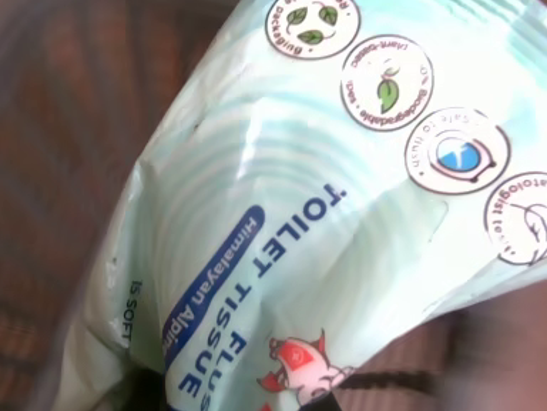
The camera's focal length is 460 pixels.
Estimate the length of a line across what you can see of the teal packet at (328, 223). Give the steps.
True size ≈ 6.6 cm
Opposite edges: (218, 38), (396, 336)
Apparent size = √((396 − 218)² + (336 − 38)²) = 347 px
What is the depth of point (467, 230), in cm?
7.6
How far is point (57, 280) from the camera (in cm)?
35.5
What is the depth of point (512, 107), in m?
0.081
